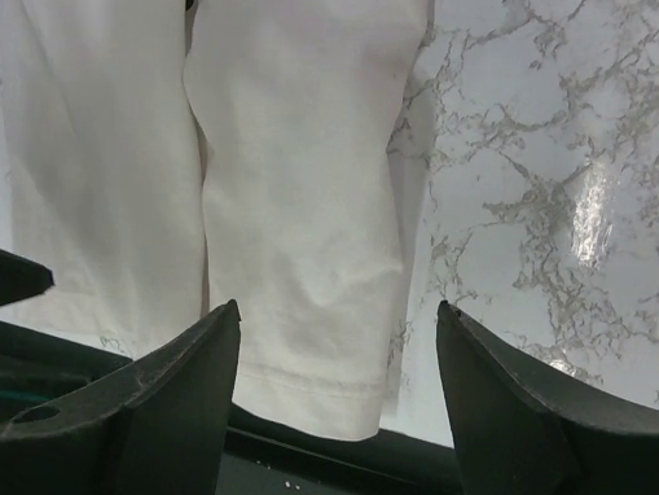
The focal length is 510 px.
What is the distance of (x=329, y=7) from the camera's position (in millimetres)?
208

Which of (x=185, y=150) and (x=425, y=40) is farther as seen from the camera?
(x=185, y=150)

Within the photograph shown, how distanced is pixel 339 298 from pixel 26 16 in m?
0.22

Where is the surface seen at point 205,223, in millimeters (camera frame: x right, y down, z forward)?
(-61, -12, 251)

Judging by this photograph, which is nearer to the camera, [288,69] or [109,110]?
[288,69]

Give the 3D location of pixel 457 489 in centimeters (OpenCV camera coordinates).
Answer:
(6.1, 11.4, 23.7)

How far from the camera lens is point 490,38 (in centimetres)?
18.8

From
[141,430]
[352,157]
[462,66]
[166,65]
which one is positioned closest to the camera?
[141,430]

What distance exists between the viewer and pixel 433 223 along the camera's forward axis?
8.31 inches

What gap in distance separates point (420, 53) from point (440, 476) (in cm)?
19.0

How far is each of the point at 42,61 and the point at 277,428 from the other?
23.0 cm

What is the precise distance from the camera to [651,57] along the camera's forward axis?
0.561ft

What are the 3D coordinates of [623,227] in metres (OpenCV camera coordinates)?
(0.110, -0.008, 0.185)

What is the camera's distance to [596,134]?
0.18 metres

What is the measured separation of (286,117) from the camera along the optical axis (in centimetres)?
22.5

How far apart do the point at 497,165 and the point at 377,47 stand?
68 mm

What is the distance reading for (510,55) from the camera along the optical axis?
18.7 cm

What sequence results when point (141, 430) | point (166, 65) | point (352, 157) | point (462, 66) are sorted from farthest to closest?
point (166, 65)
point (352, 157)
point (462, 66)
point (141, 430)

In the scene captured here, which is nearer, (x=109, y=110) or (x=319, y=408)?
(x=319, y=408)

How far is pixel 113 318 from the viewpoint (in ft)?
0.94

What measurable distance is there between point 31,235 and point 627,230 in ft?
1.00

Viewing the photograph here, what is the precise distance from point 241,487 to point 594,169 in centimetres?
23.7

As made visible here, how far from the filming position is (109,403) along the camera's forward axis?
8.0cm
